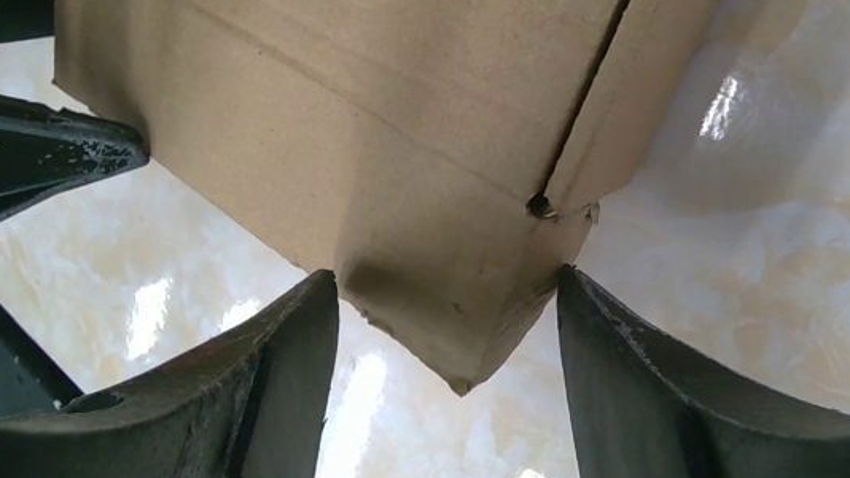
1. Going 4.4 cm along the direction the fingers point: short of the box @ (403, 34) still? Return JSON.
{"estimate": false}
